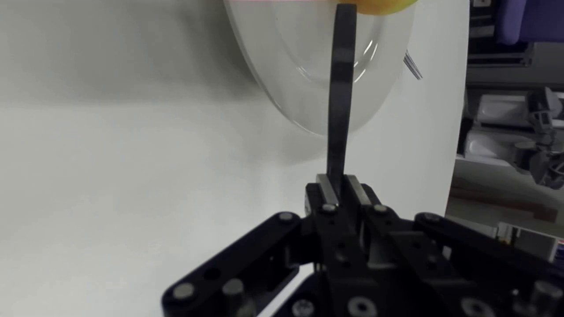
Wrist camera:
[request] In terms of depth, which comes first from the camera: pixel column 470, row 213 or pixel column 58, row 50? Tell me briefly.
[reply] Pretty sure it's pixel column 58, row 50.
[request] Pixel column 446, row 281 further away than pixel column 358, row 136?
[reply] no
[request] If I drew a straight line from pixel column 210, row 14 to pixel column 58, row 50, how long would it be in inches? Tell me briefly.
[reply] Roughly 3.0 inches.
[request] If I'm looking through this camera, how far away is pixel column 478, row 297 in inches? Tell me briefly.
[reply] The camera is 2.9 inches from pixel column 478, row 297.
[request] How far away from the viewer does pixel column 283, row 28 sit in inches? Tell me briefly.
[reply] Looks like 7.7 inches.
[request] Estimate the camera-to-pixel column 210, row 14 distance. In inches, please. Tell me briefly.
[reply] I'd say 6.5 inches.
